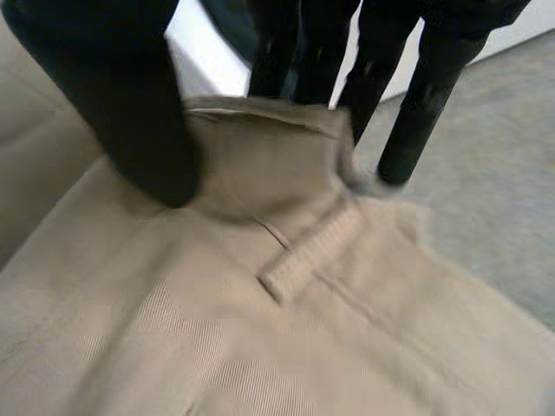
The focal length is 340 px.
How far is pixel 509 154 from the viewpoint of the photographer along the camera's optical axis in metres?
0.654

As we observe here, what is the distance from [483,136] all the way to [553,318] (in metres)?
0.363

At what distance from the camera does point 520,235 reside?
0.583 m

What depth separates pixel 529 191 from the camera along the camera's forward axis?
60.8 cm

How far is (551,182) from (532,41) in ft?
1.168

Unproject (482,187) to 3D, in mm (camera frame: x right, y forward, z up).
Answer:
(400, 651, 34)

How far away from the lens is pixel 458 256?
24.35 inches

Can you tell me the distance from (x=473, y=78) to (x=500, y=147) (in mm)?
202

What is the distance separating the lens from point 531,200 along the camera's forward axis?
60.0 cm

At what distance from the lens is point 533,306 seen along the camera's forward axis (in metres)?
0.531

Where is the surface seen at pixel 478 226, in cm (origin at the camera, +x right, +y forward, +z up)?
(37.5, 62.4, -3.9)

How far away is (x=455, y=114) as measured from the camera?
75.2 centimetres

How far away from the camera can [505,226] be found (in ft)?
1.974

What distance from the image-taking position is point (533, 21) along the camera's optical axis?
0.767 meters

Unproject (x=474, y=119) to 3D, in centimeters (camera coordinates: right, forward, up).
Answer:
(42.7, 72.3, 18.4)

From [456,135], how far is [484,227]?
21.9 cm
